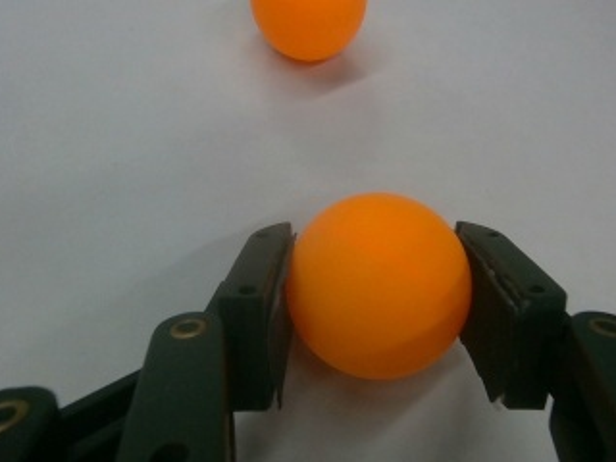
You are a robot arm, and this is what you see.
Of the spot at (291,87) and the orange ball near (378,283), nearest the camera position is the orange ball near (378,283).
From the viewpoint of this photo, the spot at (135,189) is 12.5 cm away.
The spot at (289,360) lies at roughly 10.5 cm from the camera.
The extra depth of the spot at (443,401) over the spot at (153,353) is 4.1 cm.
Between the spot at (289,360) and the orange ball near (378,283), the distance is 4.7 cm.
